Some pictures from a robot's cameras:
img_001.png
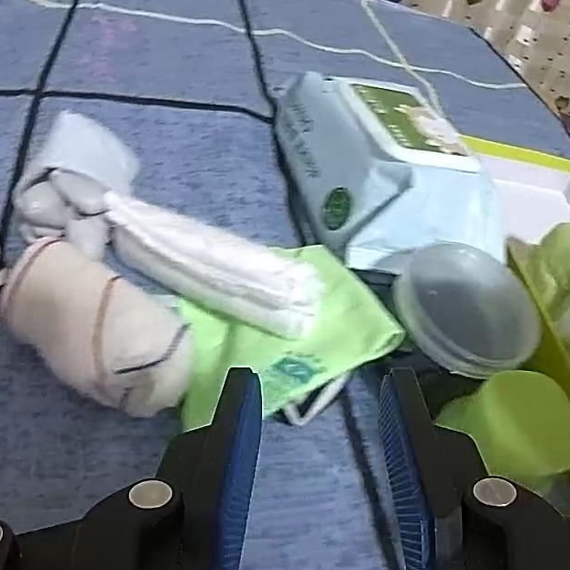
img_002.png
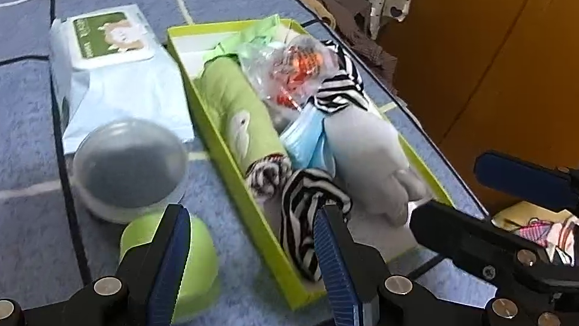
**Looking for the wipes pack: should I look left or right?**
left

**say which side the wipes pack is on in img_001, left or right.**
right

